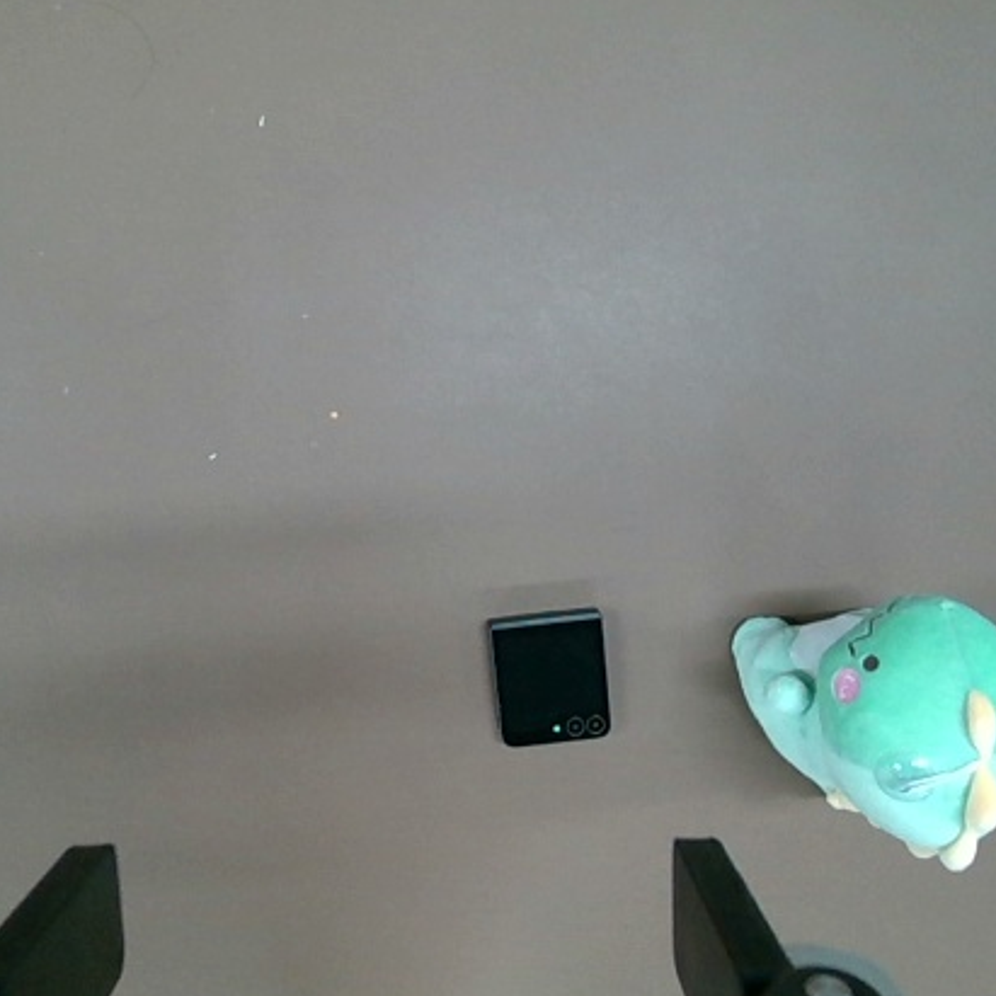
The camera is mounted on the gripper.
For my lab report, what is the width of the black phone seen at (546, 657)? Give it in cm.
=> Approximately 6.9 cm.
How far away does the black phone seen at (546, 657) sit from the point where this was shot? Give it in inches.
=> Approximately 23.4 in.
